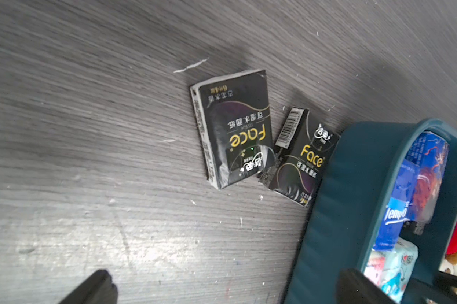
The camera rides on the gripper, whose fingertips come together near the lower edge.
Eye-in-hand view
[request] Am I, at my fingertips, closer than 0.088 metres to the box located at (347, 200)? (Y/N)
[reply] N
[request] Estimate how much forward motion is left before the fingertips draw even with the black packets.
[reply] 0.076 metres
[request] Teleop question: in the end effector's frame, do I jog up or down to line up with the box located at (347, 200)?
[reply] down
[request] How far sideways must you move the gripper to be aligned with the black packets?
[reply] 0.009 metres right
